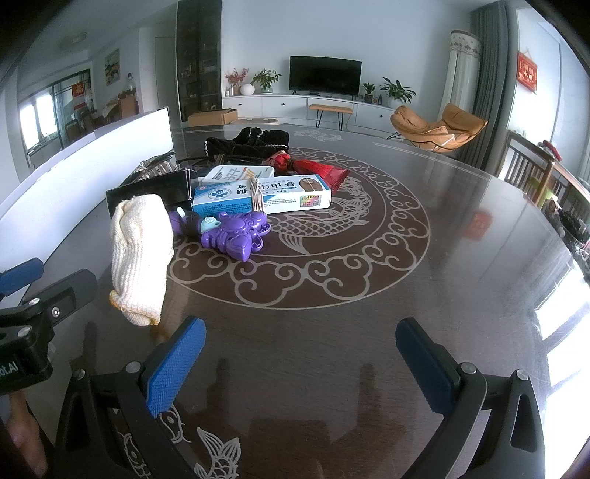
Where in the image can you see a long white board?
(74, 177)

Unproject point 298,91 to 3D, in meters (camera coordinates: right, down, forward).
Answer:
(0.016, -2.065, 2.342)

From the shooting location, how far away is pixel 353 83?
2129mm

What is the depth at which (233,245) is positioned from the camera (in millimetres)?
137

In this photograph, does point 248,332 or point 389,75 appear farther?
point 389,75

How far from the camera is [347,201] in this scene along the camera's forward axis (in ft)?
0.660

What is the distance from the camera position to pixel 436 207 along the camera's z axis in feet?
0.683

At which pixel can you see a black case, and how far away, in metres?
(166, 186), 0.151 metres

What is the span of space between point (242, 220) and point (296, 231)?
0.041 m

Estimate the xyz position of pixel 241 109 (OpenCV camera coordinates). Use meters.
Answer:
(-0.712, -1.839, 2.413)

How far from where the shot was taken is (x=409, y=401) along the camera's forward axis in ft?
0.266

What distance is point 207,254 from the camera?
0.147 metres

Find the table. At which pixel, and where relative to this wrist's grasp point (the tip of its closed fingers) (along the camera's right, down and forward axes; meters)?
[406, 295], offset (0.065, -0.011, -0.002)

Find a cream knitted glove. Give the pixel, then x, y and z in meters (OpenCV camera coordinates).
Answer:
(140,254), at (-0.079, 0.000, 0.095)

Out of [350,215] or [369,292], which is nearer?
[369,292]

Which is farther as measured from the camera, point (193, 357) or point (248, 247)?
point (248, 247)

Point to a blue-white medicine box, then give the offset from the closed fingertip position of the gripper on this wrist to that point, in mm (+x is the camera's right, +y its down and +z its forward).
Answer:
(262,195), offset (-28, -82, 41)

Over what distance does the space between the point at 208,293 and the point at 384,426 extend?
0.380ft

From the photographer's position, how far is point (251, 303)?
12.1 cm

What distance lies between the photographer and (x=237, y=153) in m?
0.256

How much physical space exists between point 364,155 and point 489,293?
257 mm

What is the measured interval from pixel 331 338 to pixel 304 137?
34.9cm

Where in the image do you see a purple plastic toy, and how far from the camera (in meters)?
(236, 234), 0.141 meters
